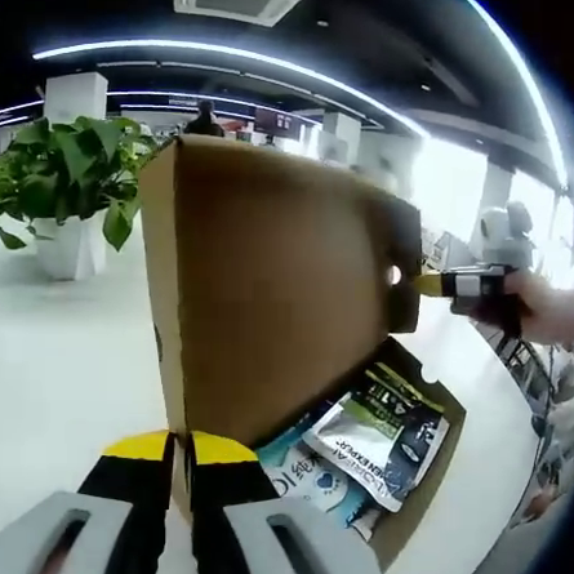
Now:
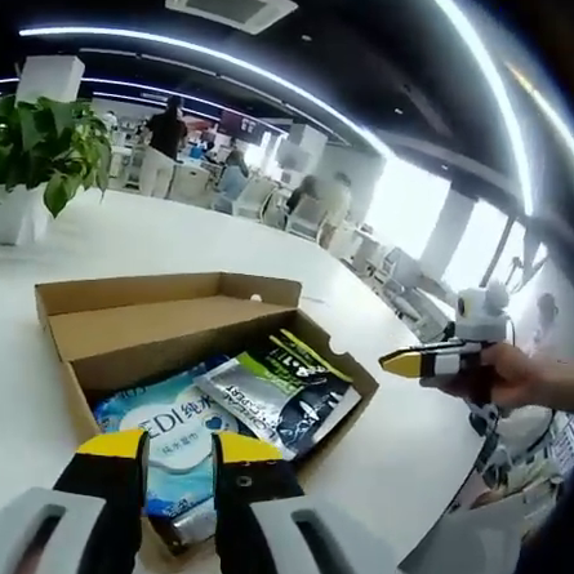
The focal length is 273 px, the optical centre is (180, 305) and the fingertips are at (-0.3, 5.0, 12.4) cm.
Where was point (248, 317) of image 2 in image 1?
[345, 353]
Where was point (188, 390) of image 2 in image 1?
[297, 447]
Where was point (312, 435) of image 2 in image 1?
[414, 478]
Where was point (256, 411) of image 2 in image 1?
[365, 463]
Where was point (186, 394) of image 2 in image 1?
[295, 452]
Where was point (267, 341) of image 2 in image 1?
[364, 377]
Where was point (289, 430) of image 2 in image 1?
[395, 478]
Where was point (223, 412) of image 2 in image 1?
[333, 467]
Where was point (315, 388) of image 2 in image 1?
[412, 425]
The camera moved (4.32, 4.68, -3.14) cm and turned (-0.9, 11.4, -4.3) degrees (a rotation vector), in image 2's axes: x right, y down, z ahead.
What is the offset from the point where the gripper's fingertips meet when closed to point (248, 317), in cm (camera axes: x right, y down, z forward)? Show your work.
In image 1: (345, 353)
Lens distortion: too large to triangulate
Depth by eye ≈ 28.8 cm
Right of the camera ≈ 7.3 cm
Down from the camera ≈ 1.4 cm
Offset = (right, down, depth) - fingertips = (7.3, 1.4, 28.8) - (-0.3, 5.0, 12.4) = (7.6, -3.6, 16.4) cm
If I closed now, would that point be between the fingertips? no
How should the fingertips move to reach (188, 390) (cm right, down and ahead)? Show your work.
In image 1: (297, 447)
Lens distortion: too large to triangulate
Depth by eye ≈ 24.8 cm
Right of the camera ≈ 0.8 cm
Down from the camera ≈ 8.0 cm
Offset = (right, down, depth) - fingertips = (0.8, 8.0, 24.8) - (-0.3, 5.0, 12.4) = (1.1, 3.0, 12.4) cm
If I closed now, would that point be between the fingertips? no
